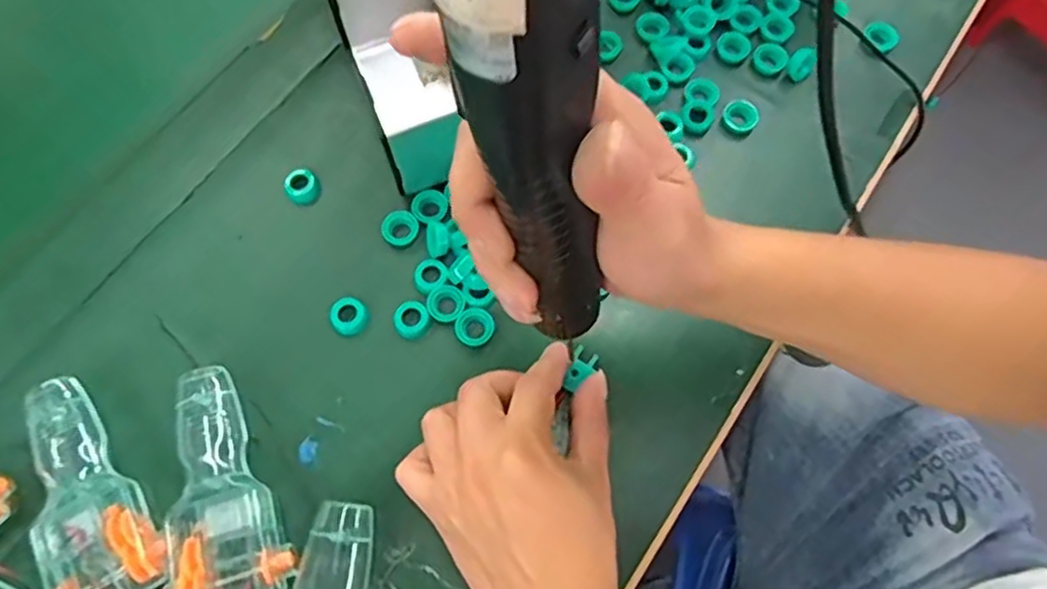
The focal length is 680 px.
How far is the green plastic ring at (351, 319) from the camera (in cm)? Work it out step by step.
Edge pixels: (328, 316), (369, 316)
Physical size ~ 2.4 cm
Size in pixels = 369 - 328 = 41 px
Depth = focal length * physical size / size in pixels = 680 * 2.4 / 41 = 39.8 cm
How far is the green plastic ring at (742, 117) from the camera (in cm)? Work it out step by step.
Edge pixels: (721, 117), (760, 117)
Physical size ~ 2.6 cm
Size in pixels = 760 - 721 = 39 px
Depth = focal length * physical size / size in pixels = 680 * 2.6 / 39 = 45.3 cm
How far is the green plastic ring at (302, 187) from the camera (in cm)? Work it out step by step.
Edge pixels: (302, 168), (302, 206)
Physical size ~ 2.4 cm
Size in pixels = 206 - 168 = 38 px
Depth = focal length * physical size / size in pixels = 680 * 2.4 / 38 = 42.9 cm
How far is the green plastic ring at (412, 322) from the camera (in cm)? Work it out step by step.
Edge pixels: (411, 300), (411, 339)
Physical size ~ 2.3 cm
Size in pixels = 339 - 300 = 39 px
Depth = focal length * physical size / size in pixels = 680 * 2.3 / 39 = 40.1 cm
